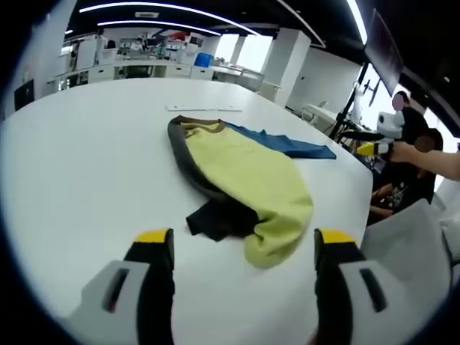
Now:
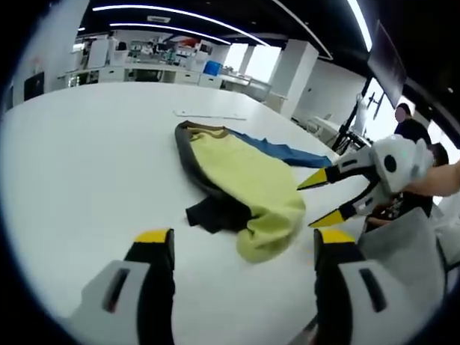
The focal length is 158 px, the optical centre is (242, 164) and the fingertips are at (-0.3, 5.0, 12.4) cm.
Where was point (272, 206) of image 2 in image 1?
[279, 207]
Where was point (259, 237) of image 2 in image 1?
[269, 243]
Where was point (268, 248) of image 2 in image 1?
[278, 253]
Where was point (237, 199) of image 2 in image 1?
[241, 201]
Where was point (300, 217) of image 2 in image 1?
[309, 216]
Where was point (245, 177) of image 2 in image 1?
[247, 175]
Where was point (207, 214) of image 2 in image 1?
[209, 219]
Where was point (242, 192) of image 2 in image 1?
[244, 192]
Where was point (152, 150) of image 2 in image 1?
[144, 150]
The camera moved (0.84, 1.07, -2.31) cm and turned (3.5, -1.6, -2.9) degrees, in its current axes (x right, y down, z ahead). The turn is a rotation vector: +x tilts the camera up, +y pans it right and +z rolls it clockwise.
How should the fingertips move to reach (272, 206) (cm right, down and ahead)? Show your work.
Match in image 1: (279, 207)
Lens distortion: too large to triangulate
Estimated depth ~ 21.1 cm
Right of the camera ~ 4.1 cm
Down from the camera ~ 5.8 cm
From the fingertips = (right, down, depth) - fingertips = (4.1, 5.8, 21.1) - (-0.3, 5.0, 12.4) = (4.4, 0.8, 8.7) cm
If I closed now, would that point be between the fingertips? no
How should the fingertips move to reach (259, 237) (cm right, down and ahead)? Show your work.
Match in image 1: (269, 243)
Lens distortion: too large to triangulate
Estimated depth ~ 17.7 cm
Right of the camera ~ 2.1 cm
Down from the camera ~ 8.9 cm
From the fingertips = (right, down, depth) - fingertips = (2.1, 8.9, 17.7) - (-0.3, 5.0, 12.4) = (2.4, 3.9, 5.3) cm
If I closed now, would that point be between the fingertips? no
